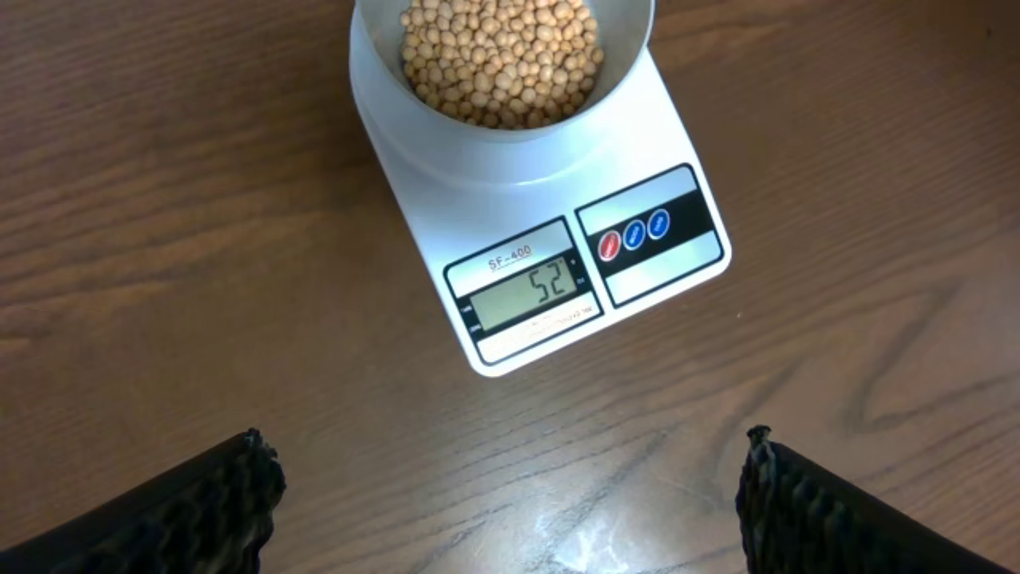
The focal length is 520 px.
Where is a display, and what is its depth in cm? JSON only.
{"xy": [539, 286], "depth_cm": 26.3}
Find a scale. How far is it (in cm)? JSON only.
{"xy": [564, 222], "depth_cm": 26.3}
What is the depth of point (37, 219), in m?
0.261
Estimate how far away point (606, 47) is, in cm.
24.0
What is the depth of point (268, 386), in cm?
26.6
